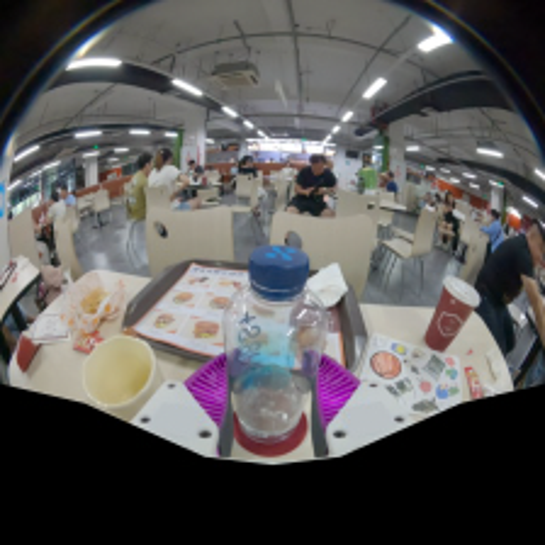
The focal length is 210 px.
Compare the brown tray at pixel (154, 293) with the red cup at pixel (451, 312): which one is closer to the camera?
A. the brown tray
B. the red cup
B

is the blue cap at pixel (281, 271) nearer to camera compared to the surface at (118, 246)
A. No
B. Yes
B

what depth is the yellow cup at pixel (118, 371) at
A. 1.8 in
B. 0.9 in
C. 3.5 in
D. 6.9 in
D

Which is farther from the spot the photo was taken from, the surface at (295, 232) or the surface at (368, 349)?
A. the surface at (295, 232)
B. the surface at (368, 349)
A

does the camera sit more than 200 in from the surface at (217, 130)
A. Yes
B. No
A

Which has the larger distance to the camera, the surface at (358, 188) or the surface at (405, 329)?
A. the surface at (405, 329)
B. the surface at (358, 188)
B

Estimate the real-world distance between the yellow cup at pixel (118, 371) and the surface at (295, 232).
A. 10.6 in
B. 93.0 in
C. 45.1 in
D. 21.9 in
D

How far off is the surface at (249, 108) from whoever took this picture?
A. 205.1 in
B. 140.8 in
A

